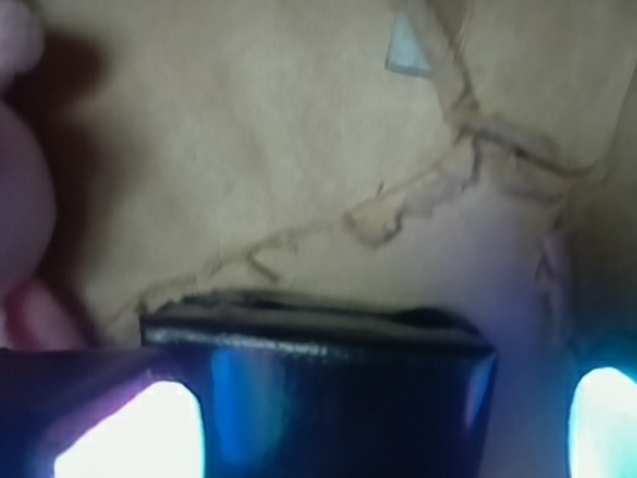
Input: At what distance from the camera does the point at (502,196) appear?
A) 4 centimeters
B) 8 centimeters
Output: B
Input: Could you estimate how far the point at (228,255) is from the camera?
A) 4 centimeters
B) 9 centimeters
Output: B
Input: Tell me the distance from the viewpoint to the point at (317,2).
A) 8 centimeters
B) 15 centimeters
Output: A
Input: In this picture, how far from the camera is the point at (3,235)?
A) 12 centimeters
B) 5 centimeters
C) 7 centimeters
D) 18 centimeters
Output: C
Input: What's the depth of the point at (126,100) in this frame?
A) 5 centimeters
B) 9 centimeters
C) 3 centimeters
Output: B
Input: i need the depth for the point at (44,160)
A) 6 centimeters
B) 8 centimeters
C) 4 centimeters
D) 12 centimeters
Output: B
